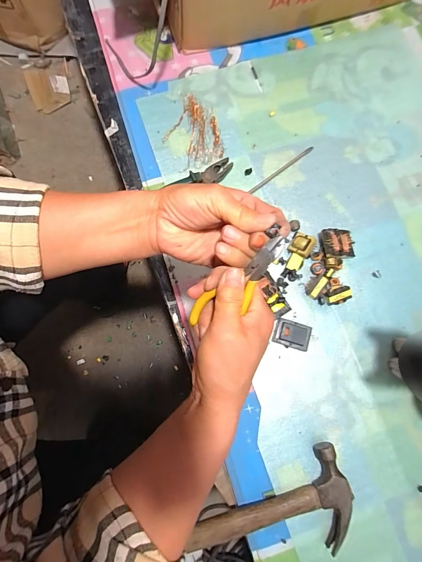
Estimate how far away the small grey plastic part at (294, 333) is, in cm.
47.4
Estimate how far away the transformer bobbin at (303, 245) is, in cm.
51.1
